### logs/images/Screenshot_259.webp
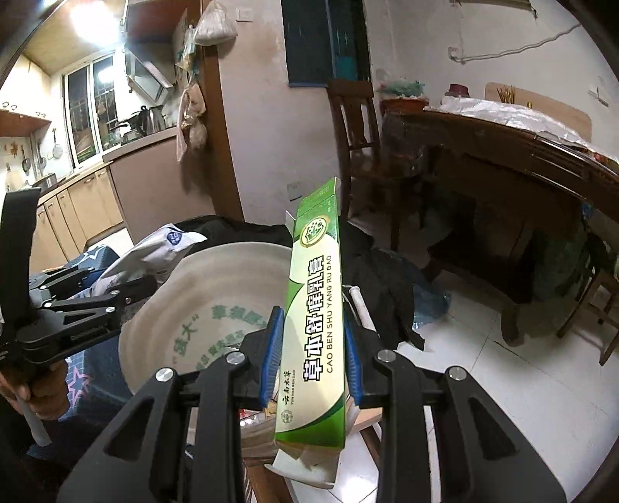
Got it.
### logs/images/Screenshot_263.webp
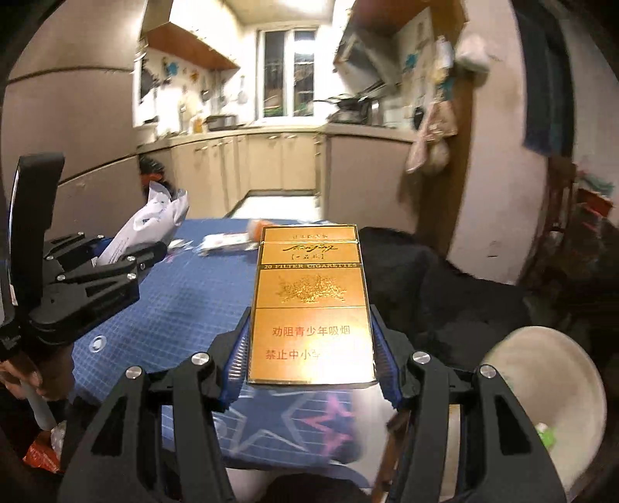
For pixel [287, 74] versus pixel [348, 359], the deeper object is pixel [287, 74].
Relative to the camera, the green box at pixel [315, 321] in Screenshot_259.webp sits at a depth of 10.3 cm.
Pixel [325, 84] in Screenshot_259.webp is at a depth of 106.7 cm.
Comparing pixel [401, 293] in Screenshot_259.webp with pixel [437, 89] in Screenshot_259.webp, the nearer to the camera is pixel [401, 293] in Screenshot_259.webp.
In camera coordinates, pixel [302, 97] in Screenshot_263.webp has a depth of 260.2 cm.
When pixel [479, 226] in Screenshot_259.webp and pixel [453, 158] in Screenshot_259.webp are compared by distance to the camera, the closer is pixel [453, 158] in Screenshot_259.webp.
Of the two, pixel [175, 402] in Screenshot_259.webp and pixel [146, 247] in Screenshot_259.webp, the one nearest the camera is pixel [175, 402] in Screenshot_259.webp.
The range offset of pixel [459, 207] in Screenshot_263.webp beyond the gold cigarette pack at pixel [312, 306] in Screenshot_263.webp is 76.6 cm.
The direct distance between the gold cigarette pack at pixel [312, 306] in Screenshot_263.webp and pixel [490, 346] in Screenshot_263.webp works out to 84.7 cm.
